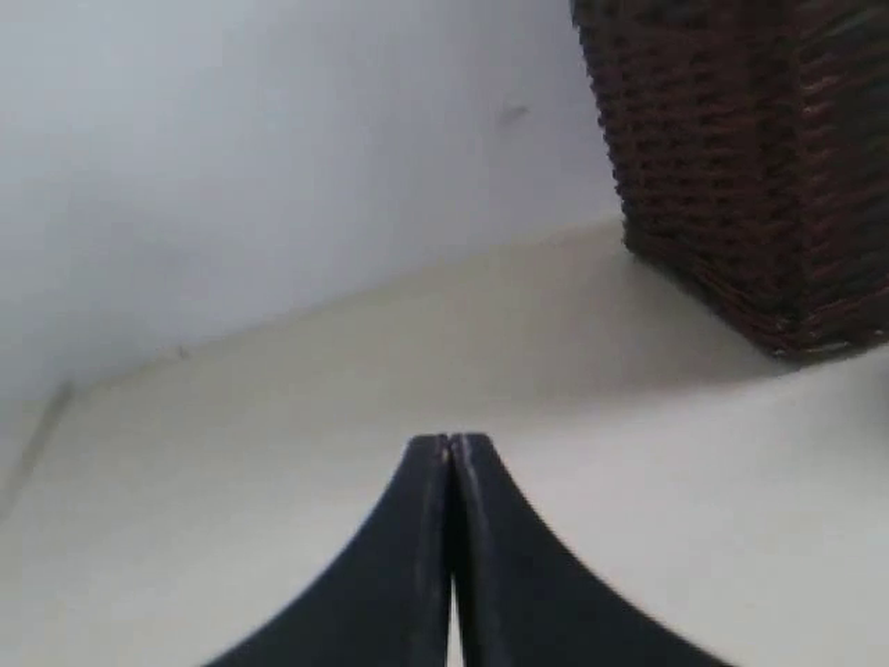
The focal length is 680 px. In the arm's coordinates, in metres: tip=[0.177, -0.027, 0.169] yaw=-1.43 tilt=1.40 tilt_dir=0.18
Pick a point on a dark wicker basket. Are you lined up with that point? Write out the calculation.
Dark wicker basket: at (750, 167)
Where the gripper would land if lowered vertically: below the picture
Gap right in the picture ≈ 0.160 m
Gap up in the picture ≈ 0.293 m
Picture right, in the arm's axes = (cos(yaw), sin(yaw)) = (cos(-1.43), sin(-1.43)) = (0.140, -0.990)
Picture up, in the arm's axes = (-sin(yaw), cos(yaw)) = (0.990, 0.140)
Move = gap right · picture right + gap up · picture up = 0.160 · (0.140, -0.990) + 0.293 · (0.990, 0.140) = (0.312, -0.117) m
New position = tip + move = (0.177, -0.027) + (0.312, -0.117) = (0.489, -0.144) m
Length of the move = √(0.312² + (-0.117)²) = 0.333 m
Lined up (within 0.02 m)? 0.333 ≥ 0.02, so no
